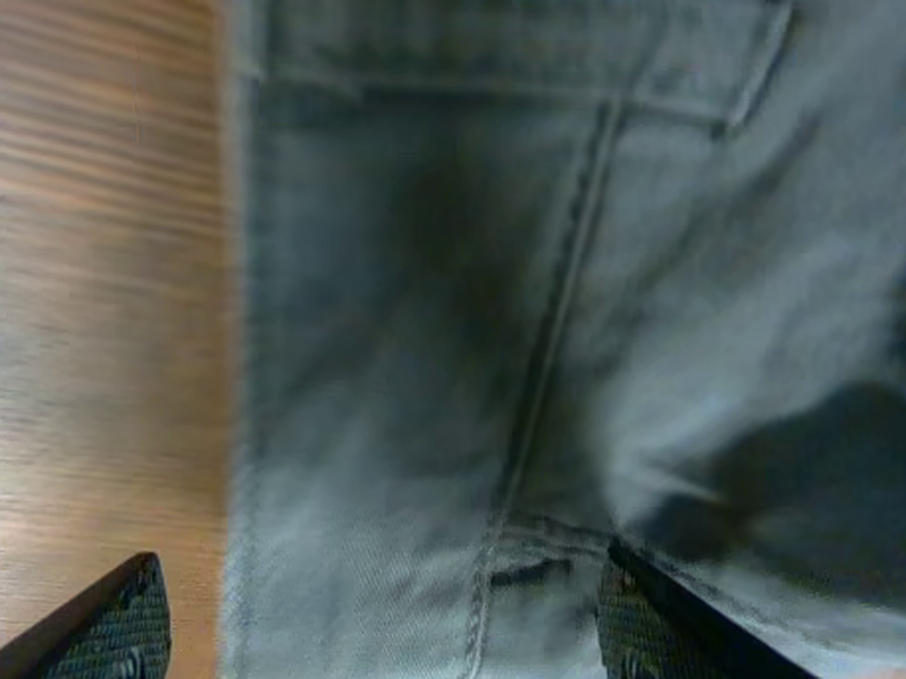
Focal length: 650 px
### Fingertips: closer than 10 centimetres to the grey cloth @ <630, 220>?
Yes

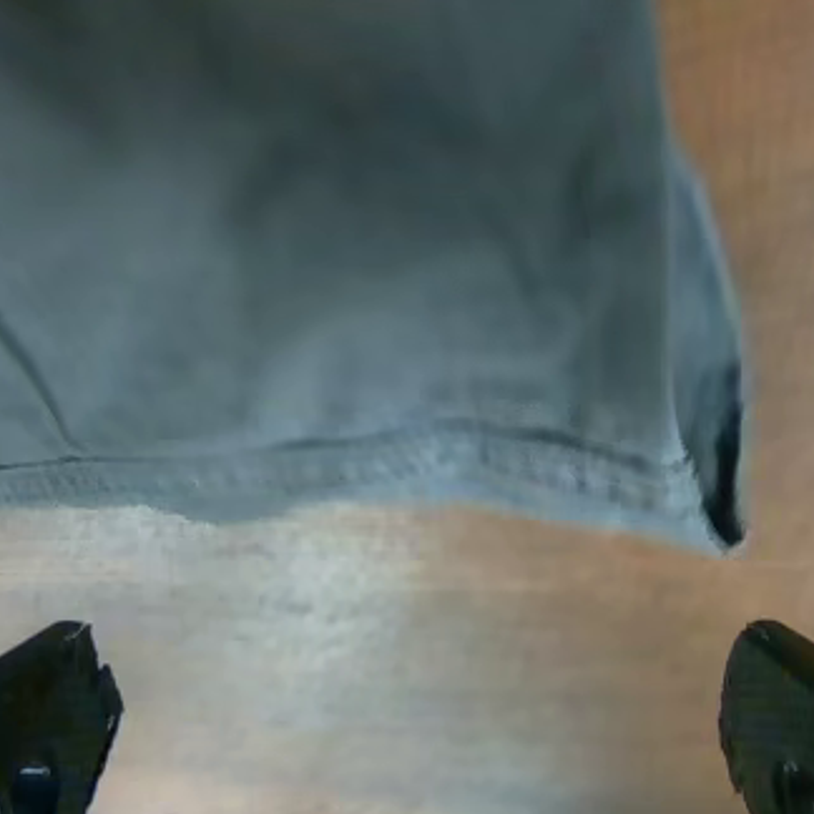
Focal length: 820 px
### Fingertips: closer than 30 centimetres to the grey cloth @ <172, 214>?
Yes

